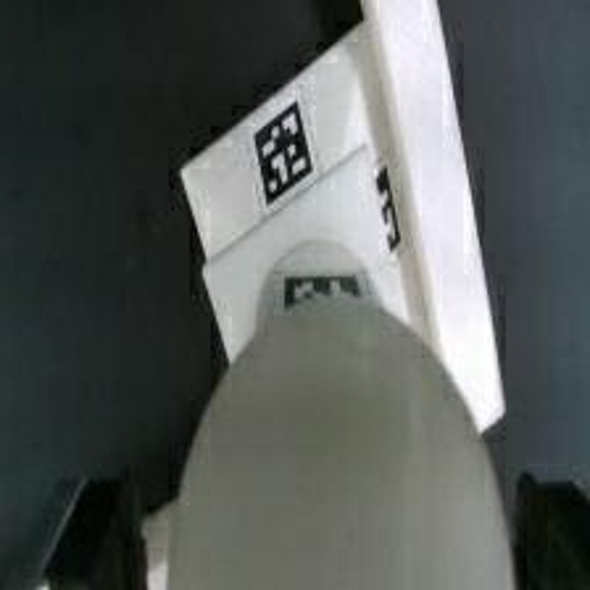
Operator: So how far away from us is pixel 241,56 in this picture?
Robot: Approx. 7.1 inches.
Operator: So how far away from us is pixel 222,370 in this picture?
Robot: Approx. 8.1 inches.
Operator: Seen from the camera, which is farther off, pixel 248,507 or pixel 169,154?
Robot: Pixel 169,154.
Operator: Distance from camera: which is greater, pixel 309,467 or pixel 201,125?
Robot: Pixel 201,125.
